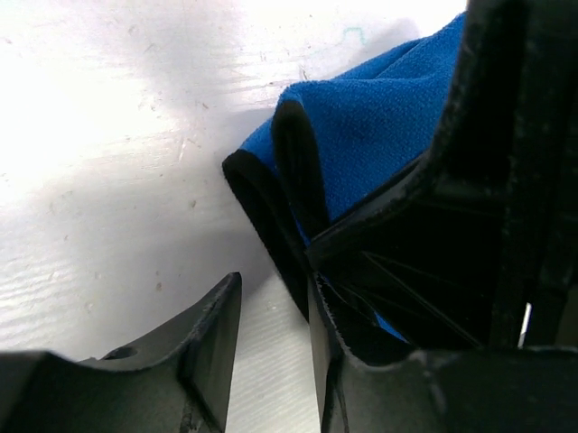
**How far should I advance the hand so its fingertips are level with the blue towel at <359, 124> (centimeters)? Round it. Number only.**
5

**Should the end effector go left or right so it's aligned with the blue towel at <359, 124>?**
right

